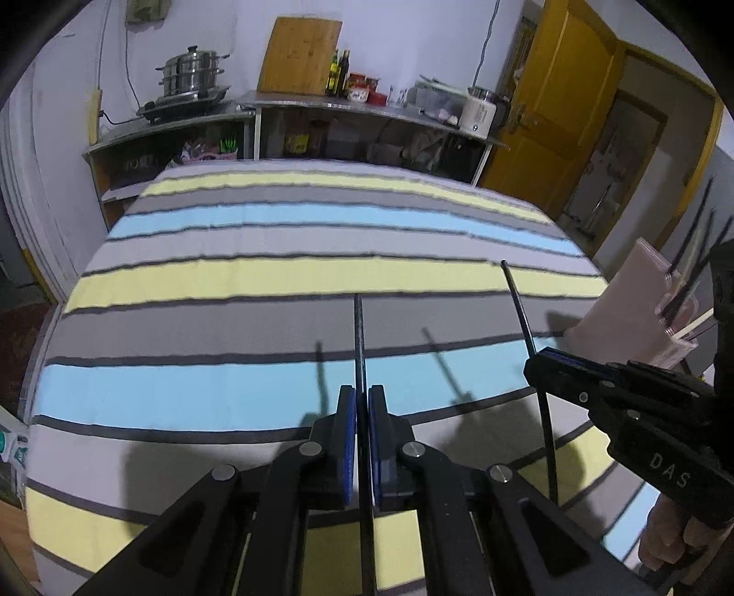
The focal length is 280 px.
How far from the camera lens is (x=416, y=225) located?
0.316 meters

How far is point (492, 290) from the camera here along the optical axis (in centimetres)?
26.6

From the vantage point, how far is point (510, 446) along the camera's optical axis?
0.534ft

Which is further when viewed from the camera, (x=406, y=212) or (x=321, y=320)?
(x=406, y=212)

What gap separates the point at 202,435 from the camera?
0.433ft

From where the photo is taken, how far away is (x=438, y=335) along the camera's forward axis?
0.214 metres

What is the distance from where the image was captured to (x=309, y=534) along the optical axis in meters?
0.113

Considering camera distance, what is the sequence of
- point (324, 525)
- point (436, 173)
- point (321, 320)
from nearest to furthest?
1. point (324, 525)
2. point (321, 320)
3. point (436, 173)

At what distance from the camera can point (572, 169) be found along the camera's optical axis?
1281 mm

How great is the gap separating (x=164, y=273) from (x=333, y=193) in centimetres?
22.5

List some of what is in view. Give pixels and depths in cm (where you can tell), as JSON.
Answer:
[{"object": "thin black chopstick", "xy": [359, 339]}, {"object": "counter", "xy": [367, 107], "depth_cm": 89.1}, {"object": "holder", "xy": [632, 298]}, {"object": "striped cloth", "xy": [229, 284], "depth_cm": 20.4}, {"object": "yellow door", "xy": [559, 101]}]

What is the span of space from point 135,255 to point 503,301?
1.205 ft

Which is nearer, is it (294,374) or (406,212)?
(294,374)

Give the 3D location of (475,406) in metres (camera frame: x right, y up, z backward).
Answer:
(0.078, -0.060, -0.180)

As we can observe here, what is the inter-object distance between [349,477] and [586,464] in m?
0.219

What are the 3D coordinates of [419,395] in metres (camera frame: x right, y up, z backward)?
(0.036, -0.049, -0.178)

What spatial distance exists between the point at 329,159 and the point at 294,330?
4.347ft

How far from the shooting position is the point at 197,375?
153 mm
